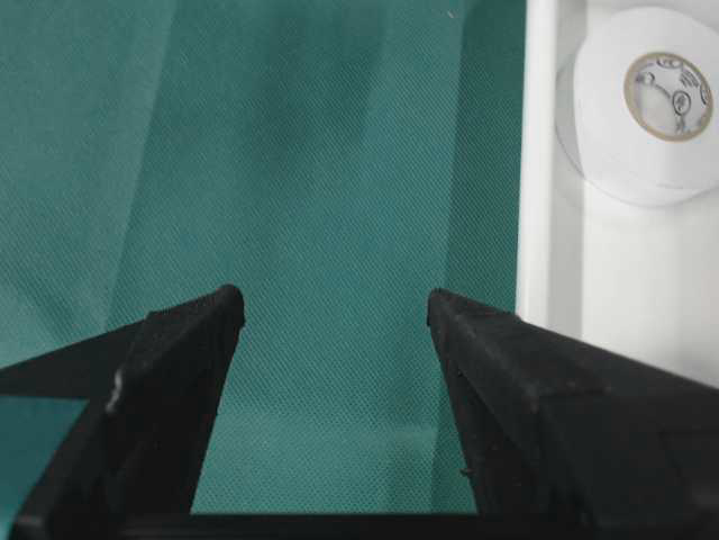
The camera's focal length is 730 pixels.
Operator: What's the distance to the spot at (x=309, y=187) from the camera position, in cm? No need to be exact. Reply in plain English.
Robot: The spot at (x=309, y=187) appears at a camera distance of 26 centimetres.
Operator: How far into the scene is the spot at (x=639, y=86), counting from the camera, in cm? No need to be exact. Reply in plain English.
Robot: The spot at (x=639, y=86) lies at roughly 29 centimetres from the camera.
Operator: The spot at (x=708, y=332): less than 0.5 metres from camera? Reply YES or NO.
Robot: YES
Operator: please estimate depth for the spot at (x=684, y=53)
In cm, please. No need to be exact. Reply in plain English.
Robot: The camera sees the spot at (x=684, y=53) at a depth of 28 centimetres.
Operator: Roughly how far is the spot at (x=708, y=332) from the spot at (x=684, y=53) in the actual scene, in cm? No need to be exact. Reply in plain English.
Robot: In the real scene, the spot at (x=708, y=332) and the spot at (x=684, y=53) are separated by 11 centimetres, point to point.
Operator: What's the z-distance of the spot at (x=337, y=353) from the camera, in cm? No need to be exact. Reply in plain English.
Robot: The z-distance from the camera to the spot at (x=337, y=353) is 25 centimetres.
